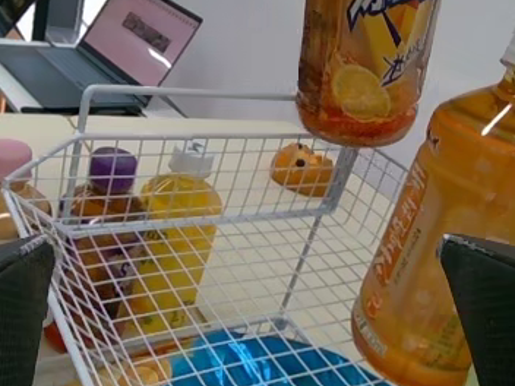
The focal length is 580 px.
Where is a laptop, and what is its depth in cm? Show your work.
Location: (141, 32)
Endpoints: (26, 89), (182, 8)
Apparent size = sqrt((182 - 26)^2 + (89 - 8)^2) = 176 px
True size ≈ 34.8 cm
Distance = focal length * true size / apparent size = 580 * 34.8 / 176 = 114.7 cm
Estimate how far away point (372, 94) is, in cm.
24.5
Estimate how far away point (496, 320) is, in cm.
8.6
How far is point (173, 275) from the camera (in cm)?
40.3
